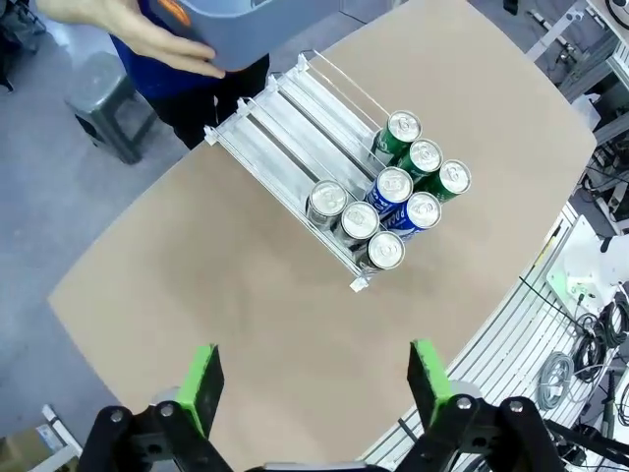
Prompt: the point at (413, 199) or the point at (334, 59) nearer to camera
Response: The point at (413, 199).

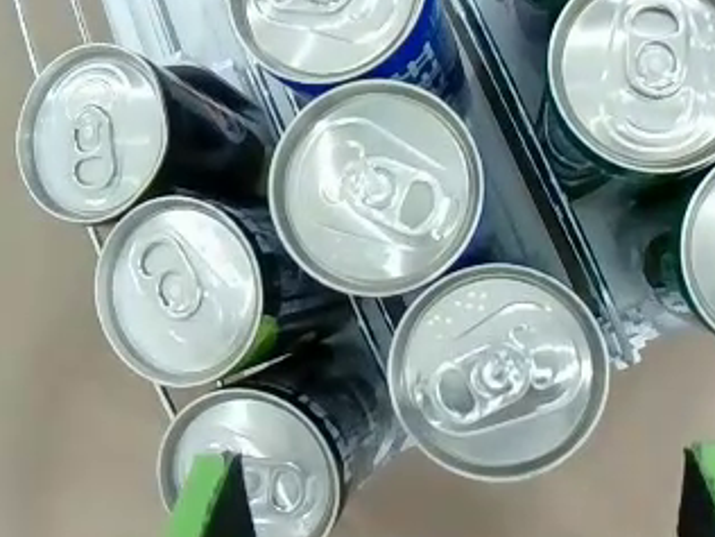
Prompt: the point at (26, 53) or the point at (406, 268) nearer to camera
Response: The point at (406, 268).

